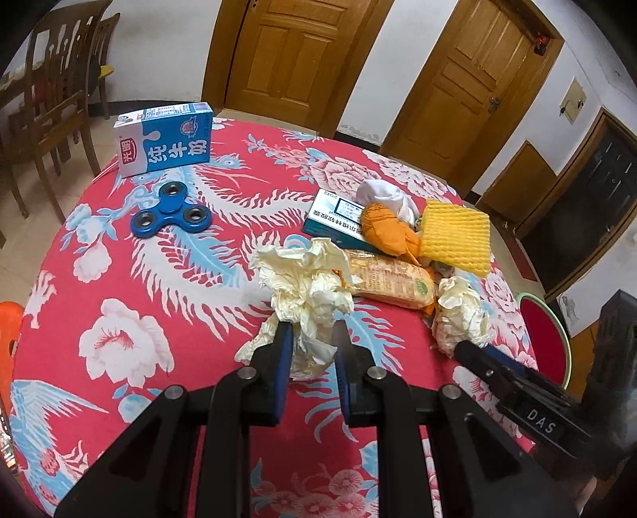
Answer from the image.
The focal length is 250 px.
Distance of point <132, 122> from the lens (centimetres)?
Approximately 15.7cm
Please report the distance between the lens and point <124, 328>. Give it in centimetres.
Approximately 12.2cm
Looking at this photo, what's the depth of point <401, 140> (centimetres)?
Approximately 176.8cm
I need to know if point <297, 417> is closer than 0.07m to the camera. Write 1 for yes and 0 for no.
0
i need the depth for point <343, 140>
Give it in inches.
Approximately 63.4in
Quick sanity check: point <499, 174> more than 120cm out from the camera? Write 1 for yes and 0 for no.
1
